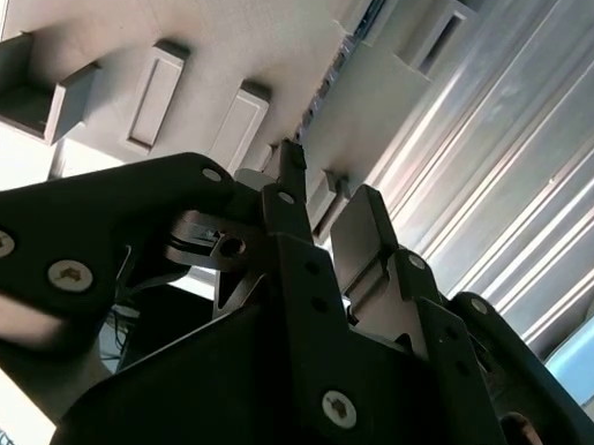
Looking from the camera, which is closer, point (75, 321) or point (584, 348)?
point (75, 321)

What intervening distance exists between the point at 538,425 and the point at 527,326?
11.26 inches

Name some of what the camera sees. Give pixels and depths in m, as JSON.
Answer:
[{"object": "ram", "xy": [329, 77], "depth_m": 0.239}]

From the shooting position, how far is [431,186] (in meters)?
0.28

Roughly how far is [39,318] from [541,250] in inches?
12.67

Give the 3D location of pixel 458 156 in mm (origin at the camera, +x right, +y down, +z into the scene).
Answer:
(97, -40, 274)

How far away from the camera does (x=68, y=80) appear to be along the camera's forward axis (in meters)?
0.21

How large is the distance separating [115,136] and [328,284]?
0.21 m

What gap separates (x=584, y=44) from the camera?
0.24 metres

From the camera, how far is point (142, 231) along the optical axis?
0.09 m

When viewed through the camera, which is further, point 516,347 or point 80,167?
point 80,167

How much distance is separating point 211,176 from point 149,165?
0.050 ft

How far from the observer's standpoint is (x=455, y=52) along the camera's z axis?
24.1 centimetres

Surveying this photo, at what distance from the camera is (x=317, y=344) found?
0.08 meters

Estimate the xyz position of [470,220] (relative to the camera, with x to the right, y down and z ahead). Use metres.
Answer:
(0.113, -0.001, 0.299)

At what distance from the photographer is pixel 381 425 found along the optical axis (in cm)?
7.3

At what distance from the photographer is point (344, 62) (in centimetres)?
23.5

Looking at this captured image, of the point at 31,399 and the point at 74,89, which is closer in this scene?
the point at 31,399
